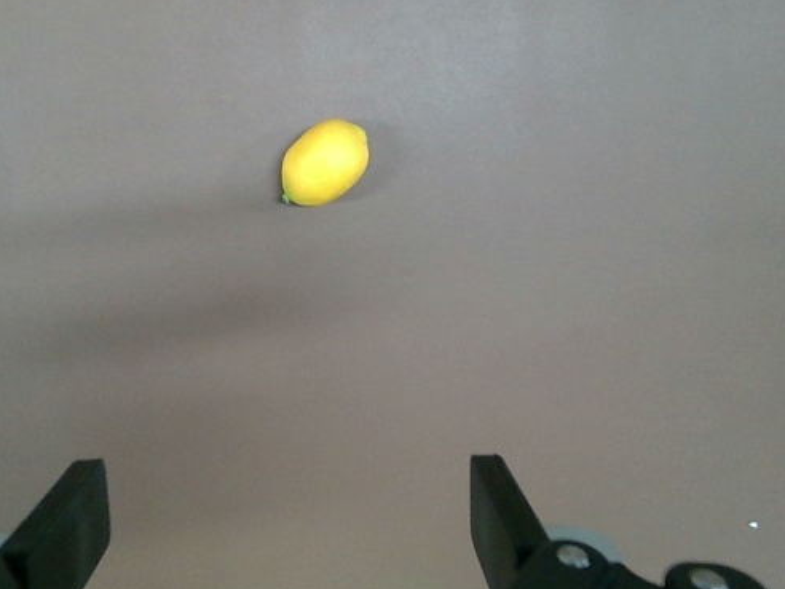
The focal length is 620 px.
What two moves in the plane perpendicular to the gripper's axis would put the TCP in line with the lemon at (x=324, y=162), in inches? It's 0.3 inches to the right and 3.3 inches up.
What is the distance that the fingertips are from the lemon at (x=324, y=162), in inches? Distance is 15.1 inches.
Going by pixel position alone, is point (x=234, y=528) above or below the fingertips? In the photo, point (x=234, y=528) is below the fingertips.
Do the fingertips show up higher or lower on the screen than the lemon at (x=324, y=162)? In the picture, the fingertips appear lower than the lemon at (x=324, y=162).
